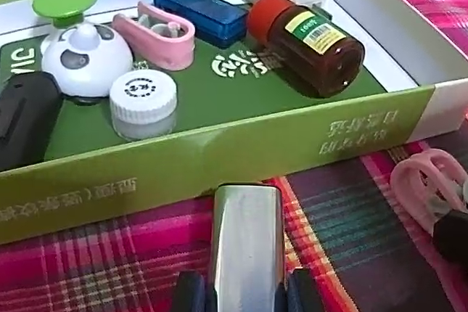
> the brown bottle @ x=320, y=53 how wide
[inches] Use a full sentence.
The span of the brown bottle @ x=320, y=53 from edge to edge is 1.1 in.
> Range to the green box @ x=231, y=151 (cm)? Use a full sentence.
Seen from the camera, the green box @ x=231, y=151 lies at a depth of 15.0 cm.
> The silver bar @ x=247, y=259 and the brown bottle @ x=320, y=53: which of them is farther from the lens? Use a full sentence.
Between the silver bar @ x=247, y=259 and the brown bottle @ x=320, y=53, the one lying at greater depth is the brown bottle.
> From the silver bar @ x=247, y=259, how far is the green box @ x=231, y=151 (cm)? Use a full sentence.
The real-world distance between the silver bar @ x=247, y=259 and the green box @ x=231, y=151 is approximately 4.0 cm.
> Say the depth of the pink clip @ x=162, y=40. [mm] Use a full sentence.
The pink clip @ x=162, y=40 is at a depth of 197 mm.
